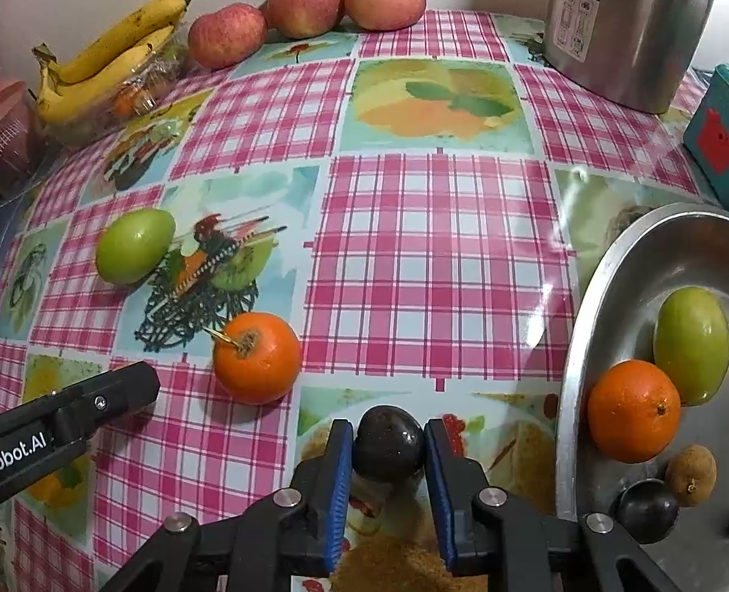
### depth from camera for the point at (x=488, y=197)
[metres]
The point at (x=488, y=197) sits about 0.172 m away.

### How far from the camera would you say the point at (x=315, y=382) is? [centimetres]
About 14.7 cm from the camera.

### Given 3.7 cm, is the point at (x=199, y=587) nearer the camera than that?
no

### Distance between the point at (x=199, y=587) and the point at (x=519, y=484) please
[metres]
Roughly 0.117 m in a straight line.

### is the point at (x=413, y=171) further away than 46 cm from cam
no

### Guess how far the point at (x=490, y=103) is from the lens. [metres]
Depth: 0.203 m.

